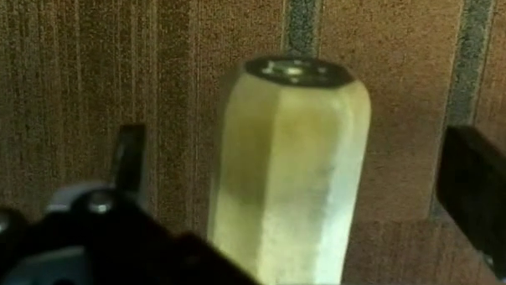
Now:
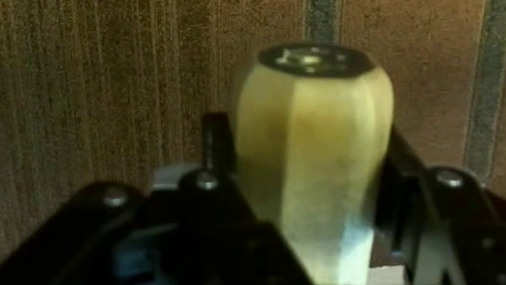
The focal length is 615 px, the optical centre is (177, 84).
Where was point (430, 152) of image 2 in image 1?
[398, 192]
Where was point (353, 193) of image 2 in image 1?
moved
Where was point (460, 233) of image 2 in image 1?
on the gripper
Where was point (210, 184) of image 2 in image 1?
on the gripper
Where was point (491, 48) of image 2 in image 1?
[460, 92]
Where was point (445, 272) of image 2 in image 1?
on the gripper
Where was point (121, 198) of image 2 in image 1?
on the gripper
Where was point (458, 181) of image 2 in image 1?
on the gripper
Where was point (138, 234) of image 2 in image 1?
on the gripper
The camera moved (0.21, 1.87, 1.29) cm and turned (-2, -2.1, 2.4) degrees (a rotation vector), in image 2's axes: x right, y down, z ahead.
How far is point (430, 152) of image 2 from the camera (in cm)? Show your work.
Match in image 1: (398, 192)
Lens distortion: small
Without the rotation = (398, 192) rotated by (2, 2.1, -2.4) degrees = (426, 161)
Parallax in y = 161 - 152 = 9 px, too small to triangulate
Depth by eye ≈ 114.7 cm
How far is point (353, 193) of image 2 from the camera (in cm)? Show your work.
Match in image 1: it moved, so can't triangulate
Depth by eye ≈ 13.5 cm
